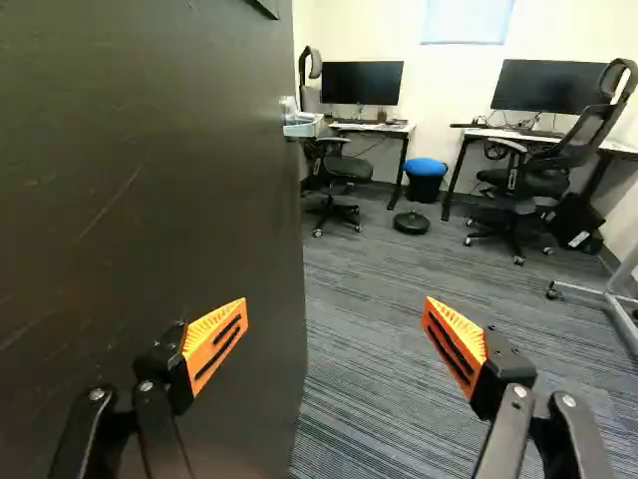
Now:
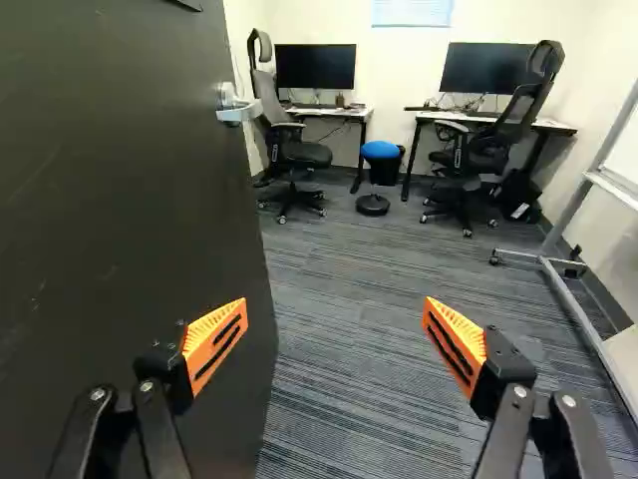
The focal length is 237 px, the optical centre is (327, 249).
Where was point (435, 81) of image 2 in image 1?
[485, 98]
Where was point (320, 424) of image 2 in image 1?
[355, 466]
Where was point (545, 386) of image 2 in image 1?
[614, 447]
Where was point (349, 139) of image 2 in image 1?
[388, 154]
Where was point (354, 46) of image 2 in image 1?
[401, 63]
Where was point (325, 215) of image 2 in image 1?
[361, 230]
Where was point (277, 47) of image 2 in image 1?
[324, 64]
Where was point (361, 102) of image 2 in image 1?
[403, 118]
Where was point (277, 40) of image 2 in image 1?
[326, 57]
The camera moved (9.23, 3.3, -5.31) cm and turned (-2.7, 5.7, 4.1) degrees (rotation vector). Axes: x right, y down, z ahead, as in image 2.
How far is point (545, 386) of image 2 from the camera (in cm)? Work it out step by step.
In image 1: (614, 447)
Lens distortion: too large to triangulate
Depth ~ 98.1 cm
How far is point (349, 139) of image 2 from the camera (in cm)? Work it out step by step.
In image 1: (388, 154)
Lens distortion: small
Corrected for the turn = (388, 154) rotated by (2.7, -5.7, -4.1) degrees = (357, 139)
Shift in x = 357 - 349 = 8 px, too small to triangulate
Depth ~ 285.1 cm
